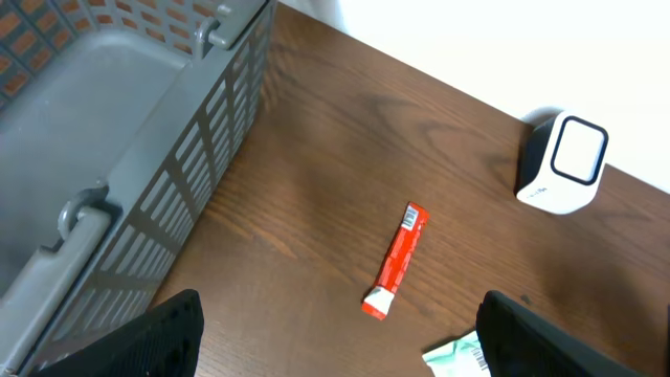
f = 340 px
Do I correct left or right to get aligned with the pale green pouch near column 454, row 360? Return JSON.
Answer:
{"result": "right"}
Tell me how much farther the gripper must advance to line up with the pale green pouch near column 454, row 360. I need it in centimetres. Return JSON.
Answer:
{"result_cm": 20.5}
